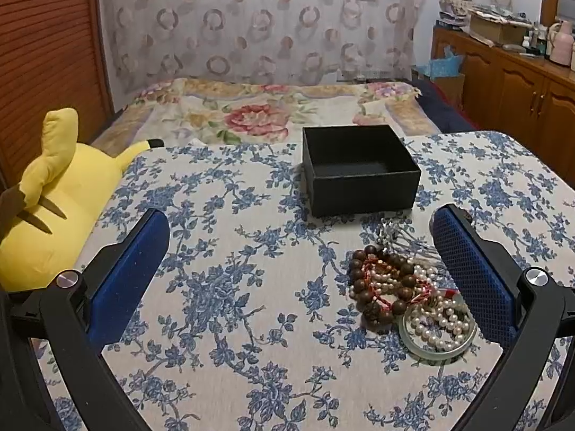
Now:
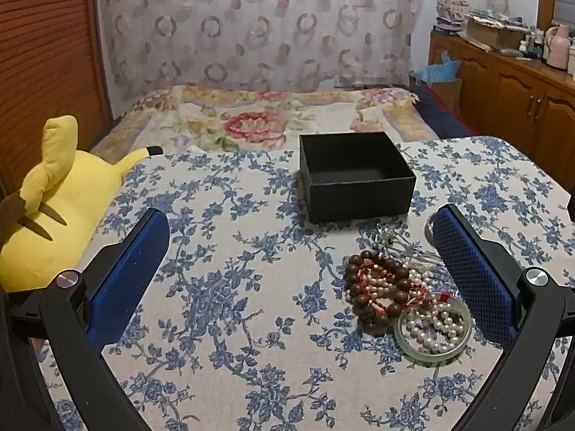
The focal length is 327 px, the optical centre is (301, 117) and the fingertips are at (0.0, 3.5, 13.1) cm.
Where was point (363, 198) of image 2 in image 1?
[367, 191]
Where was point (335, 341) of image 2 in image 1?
[338, 338]
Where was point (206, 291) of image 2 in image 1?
[207, 286]
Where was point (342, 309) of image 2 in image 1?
[345, 305]
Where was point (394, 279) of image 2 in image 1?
[399, 274]
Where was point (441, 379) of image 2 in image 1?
[446, 378]
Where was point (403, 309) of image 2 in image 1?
[408, 306]
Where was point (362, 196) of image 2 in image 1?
[366, 190]
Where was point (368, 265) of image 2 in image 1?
[372, 261]
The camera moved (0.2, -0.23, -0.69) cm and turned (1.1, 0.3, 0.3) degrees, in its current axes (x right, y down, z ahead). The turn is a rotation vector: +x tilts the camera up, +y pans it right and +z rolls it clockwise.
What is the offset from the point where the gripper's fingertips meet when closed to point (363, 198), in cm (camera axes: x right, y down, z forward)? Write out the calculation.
Same point in image 1: (367, 191)
Lens distortion: small
With the camera's turn undone = (367, 191) rotated by (-1.1, -0.3, -0.3) degrees = (366, 197)
Disparity in x = 366 - 363 = 3 px, too small to triangulate
Depth ≈ 36.5 cm
Right of the camera ≈ 7.2 cm
Down from the camera ≈ 9.3 cm
From the fingertips = (right, down, depth) - fingertips = (7.2, 9.3, 36.5) - (0.0, 3.5, 13.1) = (7.2, 5.8, 23.4) cm
Is that point where the fingertips would close? no
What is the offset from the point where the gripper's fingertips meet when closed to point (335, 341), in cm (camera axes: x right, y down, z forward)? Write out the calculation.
Same point in image 1: (338, 338)
Lens distortion: too large to triangulate
Depth ≈ 22.8 cm
Right of the camera ≈ 2.9 cm
Down from the camera ≈ 19.0 cm
From the fingertips = (right, down, depth) - fingertips = (2.9, 19.0, 22.8) - (0.0, 3.5, 13.1) = (2.9, 15.5, 9.7) cm
Is that point where the fingertips would close? no
